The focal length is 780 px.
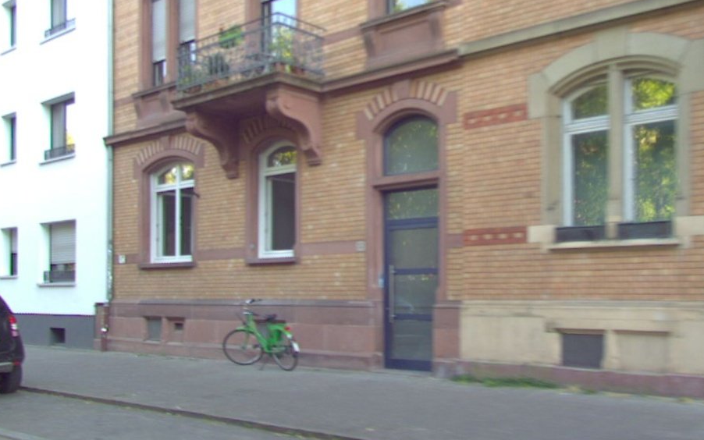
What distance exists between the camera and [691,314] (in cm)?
896

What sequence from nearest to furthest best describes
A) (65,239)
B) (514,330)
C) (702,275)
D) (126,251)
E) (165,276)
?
(702,275)
(514,330)
(165,276)
(126,251)
(65,239)

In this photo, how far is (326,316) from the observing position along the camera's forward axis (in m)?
12.9

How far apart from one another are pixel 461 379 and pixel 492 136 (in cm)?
335

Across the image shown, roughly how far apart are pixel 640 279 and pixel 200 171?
9071 mm

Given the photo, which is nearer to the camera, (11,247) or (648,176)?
(648,176)

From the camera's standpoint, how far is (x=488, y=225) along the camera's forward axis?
35.9 ft

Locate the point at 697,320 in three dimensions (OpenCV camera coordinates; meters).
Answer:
(4.00, 1.13, 8.88)

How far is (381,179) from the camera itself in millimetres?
12345

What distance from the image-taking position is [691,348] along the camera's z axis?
29.2 ft

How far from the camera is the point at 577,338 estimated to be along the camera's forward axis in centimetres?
1004

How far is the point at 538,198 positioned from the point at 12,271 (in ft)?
52.6

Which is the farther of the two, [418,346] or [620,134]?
[418,346]

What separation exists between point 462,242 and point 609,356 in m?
2.67

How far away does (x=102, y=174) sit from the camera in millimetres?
17769

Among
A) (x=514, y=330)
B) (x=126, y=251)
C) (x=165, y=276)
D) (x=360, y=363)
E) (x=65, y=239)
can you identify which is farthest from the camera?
(x=65, y=239)

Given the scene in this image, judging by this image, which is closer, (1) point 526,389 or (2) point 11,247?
(1) point 526,389

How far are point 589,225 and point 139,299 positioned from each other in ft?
33.8

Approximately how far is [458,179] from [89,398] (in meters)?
6.01

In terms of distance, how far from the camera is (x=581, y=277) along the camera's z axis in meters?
9.98

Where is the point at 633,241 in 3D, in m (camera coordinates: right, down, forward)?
(3.43, 0.26, 9.44)

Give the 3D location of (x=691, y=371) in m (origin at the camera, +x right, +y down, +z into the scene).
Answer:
(3.96, 1.72, 8.86)

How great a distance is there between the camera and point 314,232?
13.3 m
